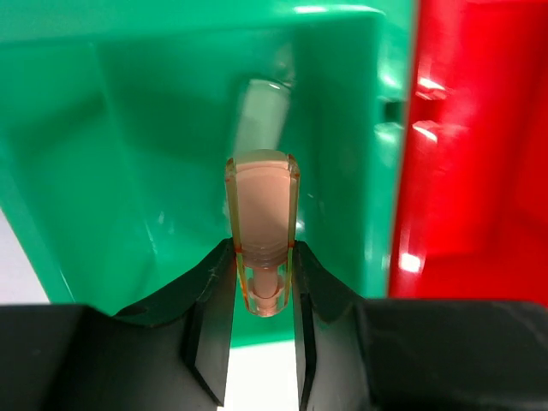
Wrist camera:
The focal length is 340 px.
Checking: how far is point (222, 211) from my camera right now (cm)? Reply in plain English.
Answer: The estimated depth of point (222, 211) from the camera is 18.7cm.
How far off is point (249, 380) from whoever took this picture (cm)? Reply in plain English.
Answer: From the viewpoint of this photo, point (249, 380) is 26.2cm away.
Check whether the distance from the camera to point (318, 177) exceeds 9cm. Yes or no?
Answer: Yes.
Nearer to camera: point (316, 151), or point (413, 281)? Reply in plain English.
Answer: Comparing how far point (316, 151) and point (413, 281) are from the camera, the nearer is point (316, 151).
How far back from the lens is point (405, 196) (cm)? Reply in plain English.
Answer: Looking through the camera, point (405, 196) is about 19.8cm away.
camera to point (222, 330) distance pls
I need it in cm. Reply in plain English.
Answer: The range from the camera to point (222, 330) is 11.1cm.
